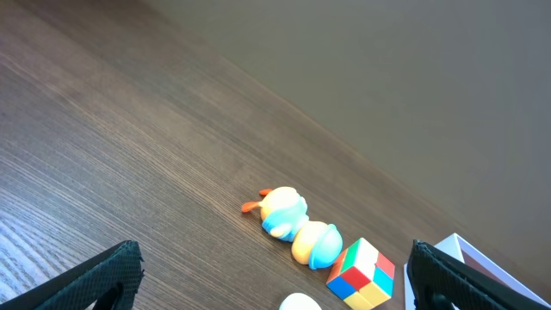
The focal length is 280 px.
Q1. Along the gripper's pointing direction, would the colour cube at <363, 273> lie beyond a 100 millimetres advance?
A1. Yes

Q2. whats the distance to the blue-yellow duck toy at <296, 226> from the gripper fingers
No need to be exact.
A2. About 223 millimetres

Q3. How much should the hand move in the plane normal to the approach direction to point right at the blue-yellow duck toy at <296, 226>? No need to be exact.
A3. Right 23 millimetres; down 136 millimetres

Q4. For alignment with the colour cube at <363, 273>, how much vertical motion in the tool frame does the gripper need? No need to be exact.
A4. Down 162 millimetres

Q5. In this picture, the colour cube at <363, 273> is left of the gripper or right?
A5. Right

